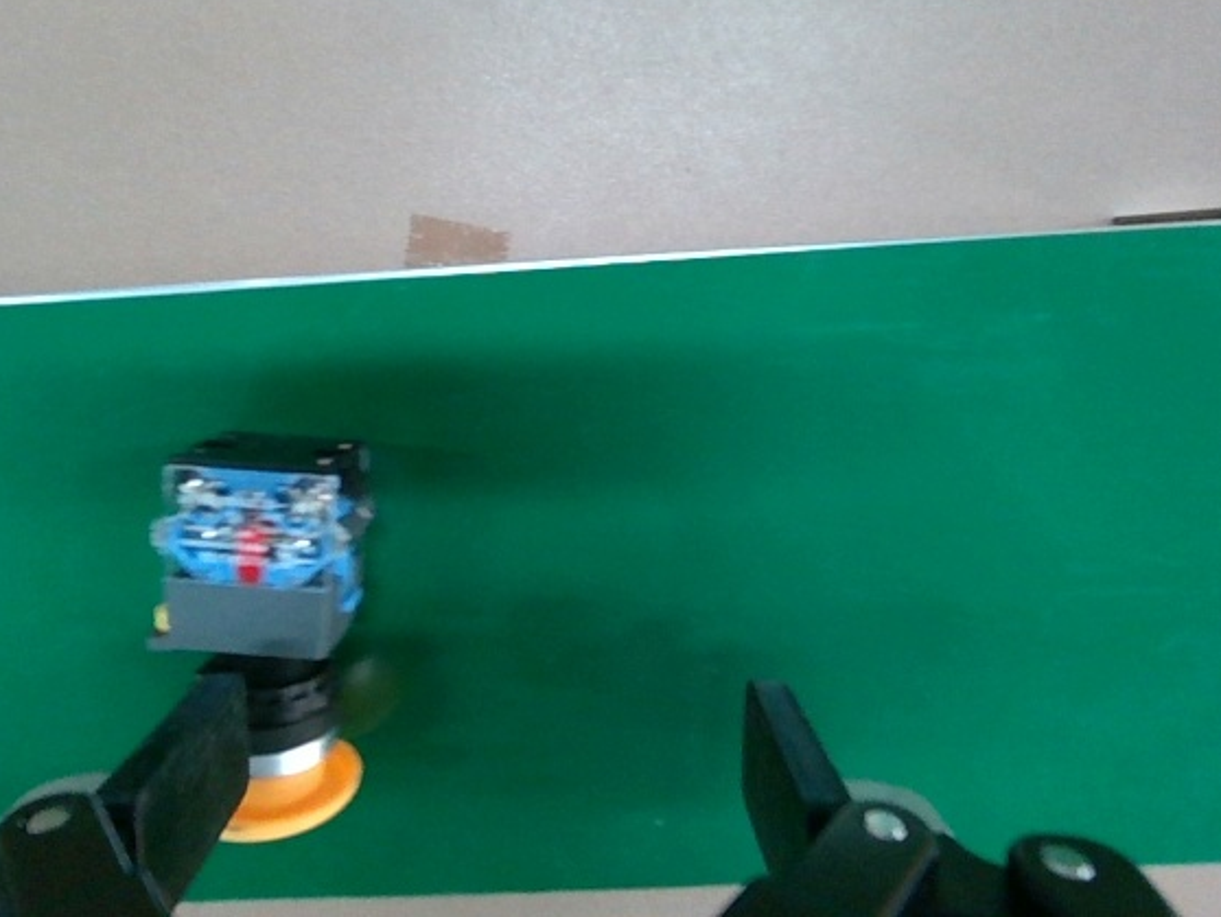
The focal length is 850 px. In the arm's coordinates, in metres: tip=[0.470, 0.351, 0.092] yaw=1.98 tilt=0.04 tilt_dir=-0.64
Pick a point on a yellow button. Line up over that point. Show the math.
Yellow button: pixel (259, 600)
Where the gripper would land: (514, 642)
Gap right in the image ≈ -0.046 m
Gap up in the image ≈ 0.021 m
Image right, in the arm's axes = (cos(yaw), sin(yaw)) = (cos(1.98), sin(1.98)) = (-0.398, 0.917)
Image up, in the arm's axes = (-sin(yaw), cos(yaw)) = (-0.917, -0.398)
Move = gap right × image right + gap up × image up = -0.046 × (-0.398, 0.917) + 0.021 × (-0.917, -0.398) = (-0.001, -0.051) m
Target = tip + move = (0.470, 0.351) + (-0.001, -0.051) = (0.469, 0.300) m
Length of the move = √((-0.001)² + (-0.051)²) = 0.051 m
Lined up before the move (within 0.02 m)? 0.051 ≥ 0.02, so no
